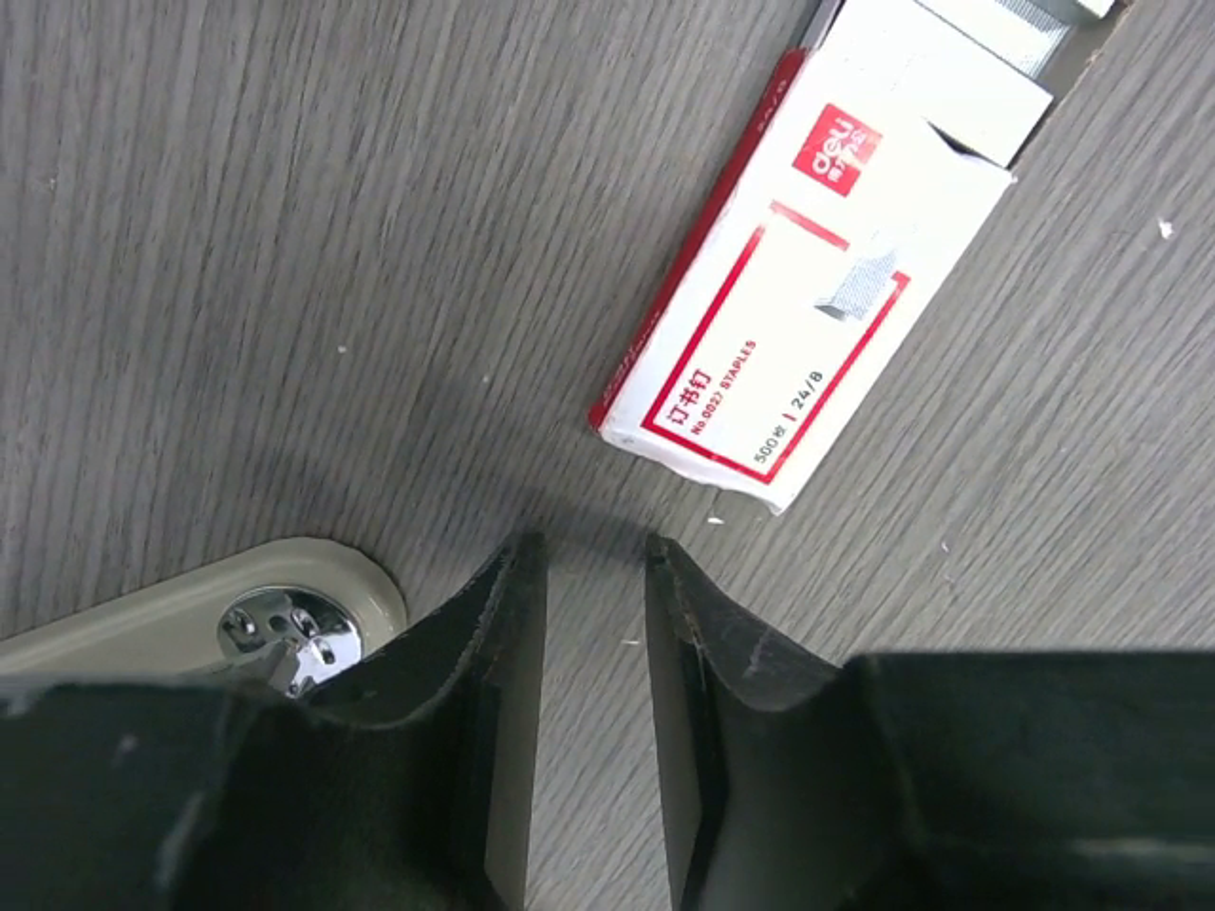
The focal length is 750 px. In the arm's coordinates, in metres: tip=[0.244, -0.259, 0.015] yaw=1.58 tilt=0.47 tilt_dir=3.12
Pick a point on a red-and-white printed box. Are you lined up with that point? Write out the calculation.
Red-and-white printed box: pixel (841, 213)
Going straight down, the gripper lands at: (592, 543)
Gap right in the picture ≈ 0.039 m
Gap up in the picture ≈ 0.066 m
Picture right, in the arm's axes = (cos(yaw), sin(yaw)) = (cos(1.58), sin(1.58)) = (-0.009, 1.000)
Picture up, in the arm's axes = (-sin(yaw), cos(yaw)) = (-1.000, -0.009)
Move = gap right × picture right + gap up × picture up = 0.039 × (-0.009, 1.000) + 0.066 × (-1.000, -0.009) = (-0.066, 0.038) m
New position = tip + move = (0.244, -0.259) + (-0.066, 0.038) = (0.178, -0.221) m
Distance to move = √((-0.066)² + 0.038²) = 0.076 m
Lined up (within 0.02 m)? 0.076 ≥ 0.02, so no
